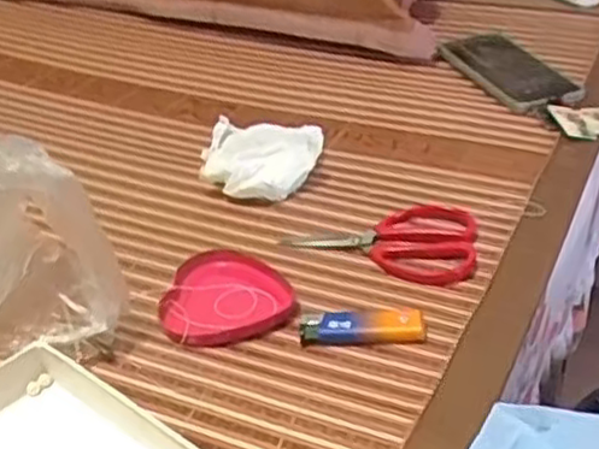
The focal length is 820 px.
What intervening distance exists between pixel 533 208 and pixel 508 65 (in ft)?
0.856

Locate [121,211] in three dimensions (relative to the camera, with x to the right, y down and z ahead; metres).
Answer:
(-0.153, -0.011, 0.696)

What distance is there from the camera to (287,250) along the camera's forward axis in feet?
2.046

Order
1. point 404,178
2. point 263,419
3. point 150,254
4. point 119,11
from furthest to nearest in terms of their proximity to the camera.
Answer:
1. point 119,11
2. point 404,178
3. point 150,254
4. point 263,419

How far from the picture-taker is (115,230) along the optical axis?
66.5 centimetres

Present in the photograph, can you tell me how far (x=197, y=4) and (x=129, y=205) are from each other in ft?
1.333

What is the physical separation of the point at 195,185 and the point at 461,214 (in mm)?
228

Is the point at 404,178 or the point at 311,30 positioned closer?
the point at 404,178

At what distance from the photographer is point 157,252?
0.635 meters

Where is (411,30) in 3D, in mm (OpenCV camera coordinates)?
(122, -211, 910)

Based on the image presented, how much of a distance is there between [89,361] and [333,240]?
0.711 feet

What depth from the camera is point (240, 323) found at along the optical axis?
55.0 cm

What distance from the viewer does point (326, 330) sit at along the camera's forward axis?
0.529m

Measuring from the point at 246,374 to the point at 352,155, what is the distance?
30.2 cm

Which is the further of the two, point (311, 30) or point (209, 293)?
point (311, 30)

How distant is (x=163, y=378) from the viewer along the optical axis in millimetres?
503

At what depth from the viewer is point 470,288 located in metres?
0.574

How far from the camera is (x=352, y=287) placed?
58.4 cm

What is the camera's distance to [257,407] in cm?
47.5

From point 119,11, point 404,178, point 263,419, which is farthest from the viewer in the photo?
point 119,11

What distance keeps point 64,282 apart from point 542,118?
46.9 cm

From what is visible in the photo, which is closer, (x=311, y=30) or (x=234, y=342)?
(x=234, y=342)

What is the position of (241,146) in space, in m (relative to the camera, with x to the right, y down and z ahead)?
(-0.052, -0.070, 0.731)
